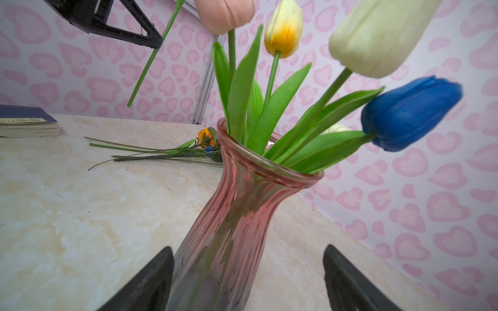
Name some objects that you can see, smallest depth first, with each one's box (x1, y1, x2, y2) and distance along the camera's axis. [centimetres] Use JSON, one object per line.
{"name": "yellow tulip", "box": [329, 0, 441, 78], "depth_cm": 7.0}
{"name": "blue tulip", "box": [361, 76, 462, 152], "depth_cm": 9.4}
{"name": "yellow tulip", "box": [264, 0, 303, 58], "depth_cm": 15.3}
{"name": "pink glass vase", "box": [166, 119, 323, 311], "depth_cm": 15.8}

